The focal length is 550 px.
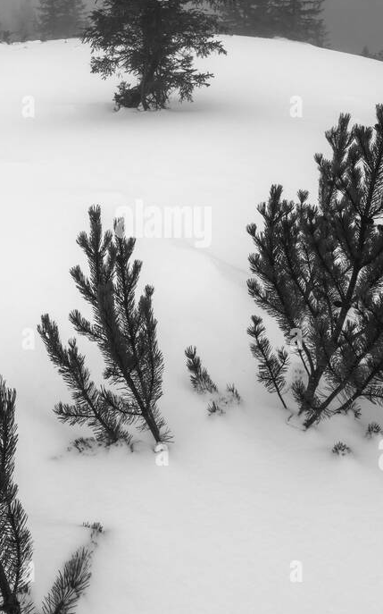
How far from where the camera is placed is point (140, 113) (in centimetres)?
1073

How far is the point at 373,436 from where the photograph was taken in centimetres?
364

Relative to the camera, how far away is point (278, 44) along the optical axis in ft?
70.7

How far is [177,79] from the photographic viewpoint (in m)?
10.9

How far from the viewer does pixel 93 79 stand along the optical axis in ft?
46.7

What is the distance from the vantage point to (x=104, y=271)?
302 cm

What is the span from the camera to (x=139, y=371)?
10.4 ft

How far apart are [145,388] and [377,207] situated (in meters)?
1.74

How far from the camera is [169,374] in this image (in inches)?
152

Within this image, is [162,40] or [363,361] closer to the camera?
[363,361]

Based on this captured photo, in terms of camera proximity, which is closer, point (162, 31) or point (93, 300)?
point (93, 300)

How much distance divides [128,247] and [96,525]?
1.44m

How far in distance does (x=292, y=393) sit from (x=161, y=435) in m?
0.99

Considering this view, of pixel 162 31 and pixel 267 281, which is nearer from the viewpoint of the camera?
pixel 267 281

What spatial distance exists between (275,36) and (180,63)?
84.9ft

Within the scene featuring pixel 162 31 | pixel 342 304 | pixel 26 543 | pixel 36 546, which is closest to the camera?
pixel 26 543

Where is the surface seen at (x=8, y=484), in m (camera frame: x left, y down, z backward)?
(0.70, 0.67, -2.10)

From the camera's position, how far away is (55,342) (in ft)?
9.82

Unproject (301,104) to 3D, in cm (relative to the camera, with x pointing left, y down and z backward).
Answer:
(-240, -446, -1182)

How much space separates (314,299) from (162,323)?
1228 millimetres

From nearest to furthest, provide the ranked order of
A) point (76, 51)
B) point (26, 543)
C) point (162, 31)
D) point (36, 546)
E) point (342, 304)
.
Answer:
point (26, 543) < point (36, 546) < point (342, 304) < point (162, 31) < point (76, 51)

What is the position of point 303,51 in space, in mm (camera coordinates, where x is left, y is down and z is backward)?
(-4226, -9633, -20123)

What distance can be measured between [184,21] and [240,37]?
549 inches
